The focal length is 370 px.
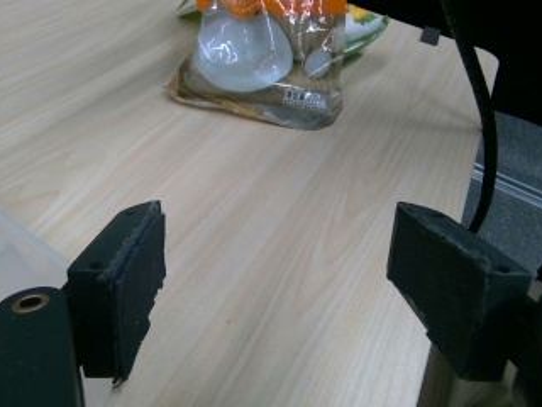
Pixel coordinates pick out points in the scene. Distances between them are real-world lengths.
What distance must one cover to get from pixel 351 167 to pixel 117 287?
0.24 m

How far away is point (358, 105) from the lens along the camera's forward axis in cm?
34.3

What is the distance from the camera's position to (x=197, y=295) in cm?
19.8

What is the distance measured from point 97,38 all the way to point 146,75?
3.28 inches

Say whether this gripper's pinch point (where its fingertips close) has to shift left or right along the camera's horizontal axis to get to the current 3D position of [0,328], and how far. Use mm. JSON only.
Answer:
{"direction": "left", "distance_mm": 46}

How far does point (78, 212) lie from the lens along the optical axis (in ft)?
0.72

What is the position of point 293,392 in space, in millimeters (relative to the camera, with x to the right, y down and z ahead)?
(11, 90, 175)

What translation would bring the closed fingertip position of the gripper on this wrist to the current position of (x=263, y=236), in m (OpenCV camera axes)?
(-0.007, 0.013, 0.117)

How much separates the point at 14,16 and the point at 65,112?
0.18 meters

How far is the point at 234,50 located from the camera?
0.967 feet

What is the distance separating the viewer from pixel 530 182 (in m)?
1.35

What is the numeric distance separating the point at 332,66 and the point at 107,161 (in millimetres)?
196

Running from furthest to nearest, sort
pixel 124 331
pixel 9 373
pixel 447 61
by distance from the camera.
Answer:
pixel 447 61, pixel 124 331, pixel 9 373

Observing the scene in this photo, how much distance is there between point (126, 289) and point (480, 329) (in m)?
0.07

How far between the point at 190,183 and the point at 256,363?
12.5 cm

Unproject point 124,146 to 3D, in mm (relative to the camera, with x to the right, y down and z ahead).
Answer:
(-107, -42, 262)

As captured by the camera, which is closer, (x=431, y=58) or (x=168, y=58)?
(x=168, y=58)

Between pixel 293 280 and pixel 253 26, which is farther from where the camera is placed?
pixel 253 26

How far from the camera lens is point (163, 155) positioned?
26.3 cm

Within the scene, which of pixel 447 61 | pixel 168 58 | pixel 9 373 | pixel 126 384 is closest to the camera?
pixel 9 373

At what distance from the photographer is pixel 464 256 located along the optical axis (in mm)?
77

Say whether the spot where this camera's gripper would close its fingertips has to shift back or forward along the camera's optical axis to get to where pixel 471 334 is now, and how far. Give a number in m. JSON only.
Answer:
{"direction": "back", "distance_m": 0.039}

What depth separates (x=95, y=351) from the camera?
2.73 inches

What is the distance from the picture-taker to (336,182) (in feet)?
0.89

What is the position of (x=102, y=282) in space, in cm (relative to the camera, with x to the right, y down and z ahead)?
(-3.1, 1.5, 6.6)

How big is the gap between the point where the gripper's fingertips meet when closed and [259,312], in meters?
0.10

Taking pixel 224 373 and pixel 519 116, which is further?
pixel 519 116
